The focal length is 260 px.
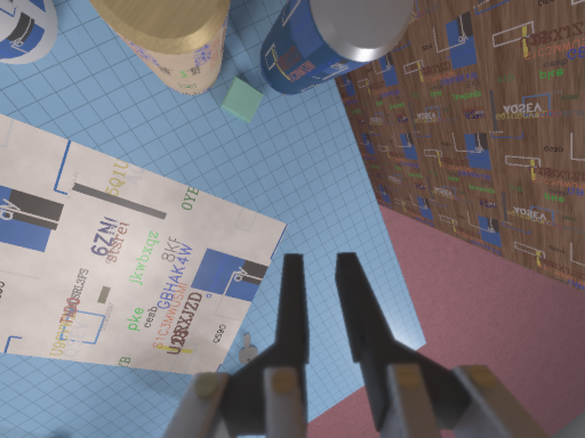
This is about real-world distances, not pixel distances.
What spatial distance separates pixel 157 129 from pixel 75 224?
0.357 feet

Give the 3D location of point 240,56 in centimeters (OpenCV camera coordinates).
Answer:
(-4.5, -13.9, 22.4)

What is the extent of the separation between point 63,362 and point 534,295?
111.76 inches

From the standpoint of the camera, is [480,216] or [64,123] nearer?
[64,123]

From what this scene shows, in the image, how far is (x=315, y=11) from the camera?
0.372ft

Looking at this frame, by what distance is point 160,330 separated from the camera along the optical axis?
27.9 centimetres

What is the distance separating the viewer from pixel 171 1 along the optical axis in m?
0.10

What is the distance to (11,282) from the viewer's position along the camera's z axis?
22.7 centimetres

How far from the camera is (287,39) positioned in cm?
15.0

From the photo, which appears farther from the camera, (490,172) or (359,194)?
(490,172)

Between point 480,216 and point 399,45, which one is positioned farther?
point 480,216

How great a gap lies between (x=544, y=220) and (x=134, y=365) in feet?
1.89

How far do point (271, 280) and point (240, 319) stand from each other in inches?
2.35

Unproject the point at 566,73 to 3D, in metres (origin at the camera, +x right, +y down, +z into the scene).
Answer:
(0.293, -0.156, 0.280)

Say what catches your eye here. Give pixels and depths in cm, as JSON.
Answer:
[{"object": "can", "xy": [173, 38], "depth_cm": 10.0}, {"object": "cube", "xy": [241, 99], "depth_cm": 21.1}, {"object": "key", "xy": [247, 350], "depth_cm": 31.6}]

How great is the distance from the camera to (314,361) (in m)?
0.36

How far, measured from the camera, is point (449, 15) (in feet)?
1.17

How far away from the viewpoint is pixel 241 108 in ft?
0.70
